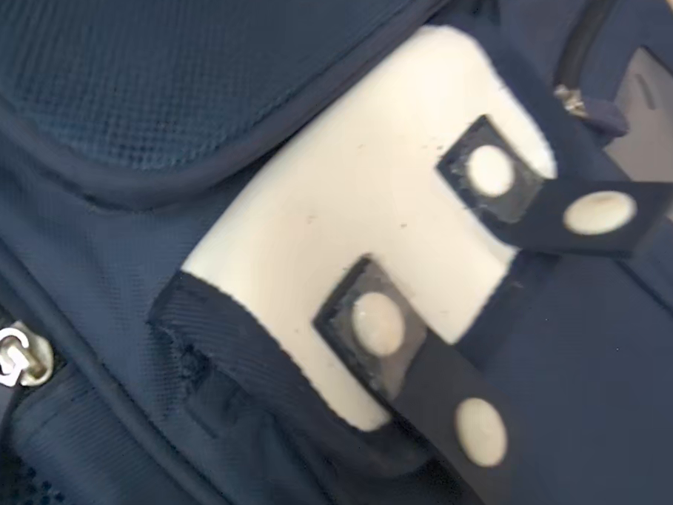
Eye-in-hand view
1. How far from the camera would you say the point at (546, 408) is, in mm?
153
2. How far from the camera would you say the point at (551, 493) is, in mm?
147
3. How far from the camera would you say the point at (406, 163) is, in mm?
142
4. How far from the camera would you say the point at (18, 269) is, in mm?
97
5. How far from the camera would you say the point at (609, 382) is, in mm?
170
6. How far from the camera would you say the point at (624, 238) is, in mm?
140
